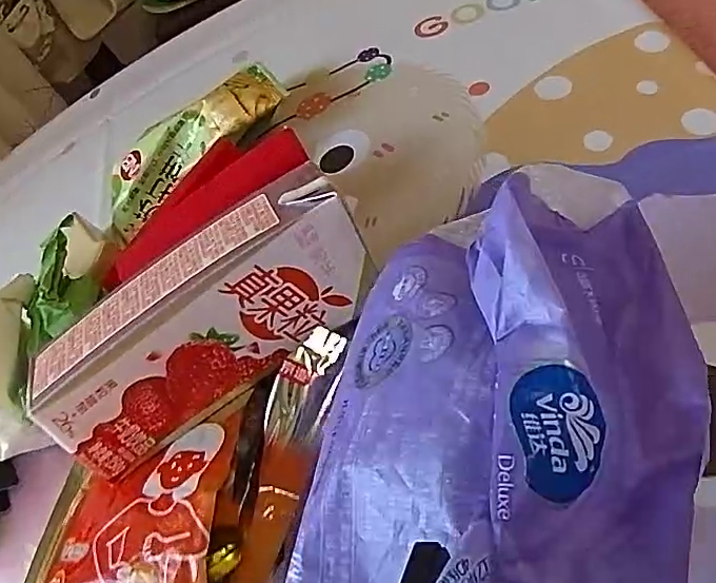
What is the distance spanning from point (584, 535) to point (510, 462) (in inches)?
0.63

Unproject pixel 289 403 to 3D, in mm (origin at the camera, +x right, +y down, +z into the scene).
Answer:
(-25, 39, 232)

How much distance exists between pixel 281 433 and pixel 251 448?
0.040 feet

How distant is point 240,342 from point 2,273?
0.27 metres

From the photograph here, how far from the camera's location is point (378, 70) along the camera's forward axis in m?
0.34

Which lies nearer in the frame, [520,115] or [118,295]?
[118,295]

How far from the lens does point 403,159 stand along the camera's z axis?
0.30 meters

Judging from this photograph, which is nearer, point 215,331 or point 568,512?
point 568,512

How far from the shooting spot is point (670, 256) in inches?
8.75

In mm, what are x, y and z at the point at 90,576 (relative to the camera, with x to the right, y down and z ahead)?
(-105, 96, 212)

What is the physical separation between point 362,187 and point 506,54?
105 millimetres

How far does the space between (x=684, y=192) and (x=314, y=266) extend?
14.5cm

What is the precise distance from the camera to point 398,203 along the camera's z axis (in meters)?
0.28

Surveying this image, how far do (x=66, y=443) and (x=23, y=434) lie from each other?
0.222 feet

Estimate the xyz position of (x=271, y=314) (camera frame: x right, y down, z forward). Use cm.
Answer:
(-3.0, 0.7, 22.8)

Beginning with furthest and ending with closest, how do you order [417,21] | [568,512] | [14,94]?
1. [14,94]
2. [417,21]
3. [568,512]

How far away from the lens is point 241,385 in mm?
238

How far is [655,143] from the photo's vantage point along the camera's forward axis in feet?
0.83

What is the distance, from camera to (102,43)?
977 mm

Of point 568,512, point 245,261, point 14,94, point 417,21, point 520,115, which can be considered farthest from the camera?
point 14,94

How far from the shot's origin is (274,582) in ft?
0.69

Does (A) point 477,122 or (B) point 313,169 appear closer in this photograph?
(B) point 313,169

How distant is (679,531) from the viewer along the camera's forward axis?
87 mm
